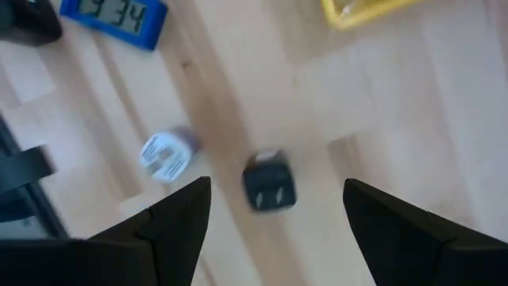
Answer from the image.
How wide is the white knob, so I know how far to open the claw? Answer in a sentence.
The breadth of the white knob is about 30 mm.
How far does the blue clock lie from the point of view of this shot? Answer in a sentence.
The distance from the camera to the blue clock is 174 mm.
Camera distance of the black plug? Answer in a sentence.
Measured from the camera, the black plug is 162 mm away.
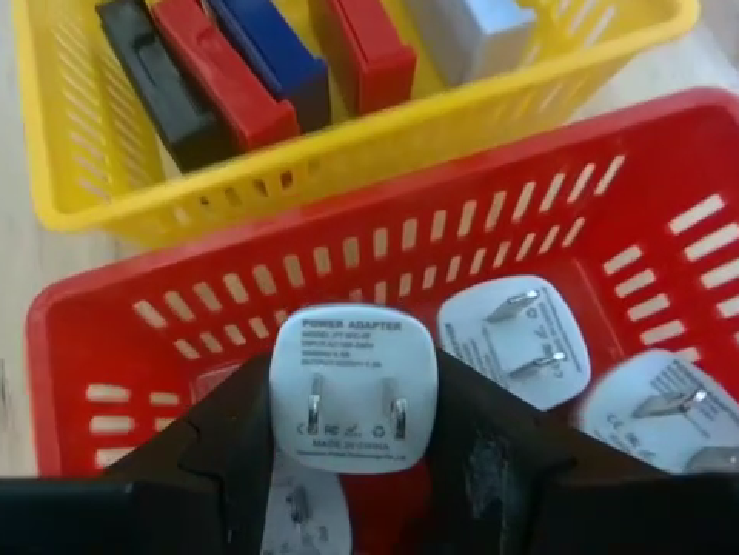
How wide is the white power adapter, so I know how far to open the claw? Answer in a sentence.
The breadth of the white power adapter is about 30 mm.
How far does the white power adapter lie from the point of view of this shot? Answer in a sentence.
The distance from the camera to the white power adapter is 89 mm.
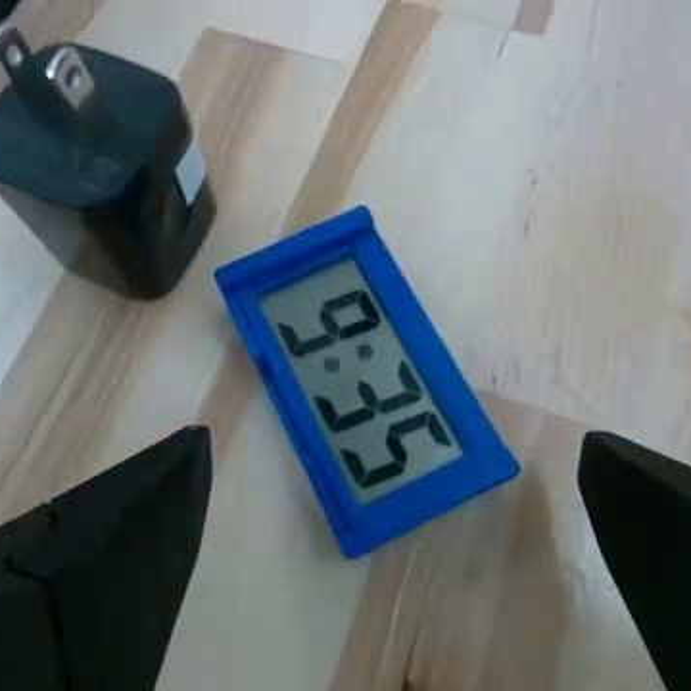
How wide is the blue clock, so I know how far to open the claw? Answer in a sentence.
The breadth of the blue clock is about 35 mm.
How far does the blue clock lie from the point of view of this shot? Answer in a sentence.
The distance from the camera to the blue clock is 121 mm.
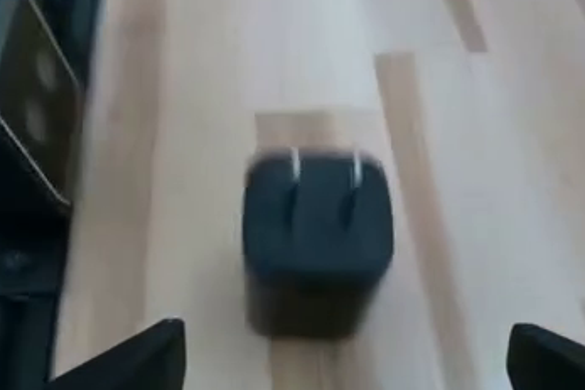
How wide is the small black plug adapter, so I know how far to open the claw? Answer in a sentence.
The breadth of the small black plug adapter is about 31 mm.
How far does the small black plug adapter lie from the point of view of this shot? Answer in a sentence.
The distance from the camera to the small black plug adapter is 113 mm.
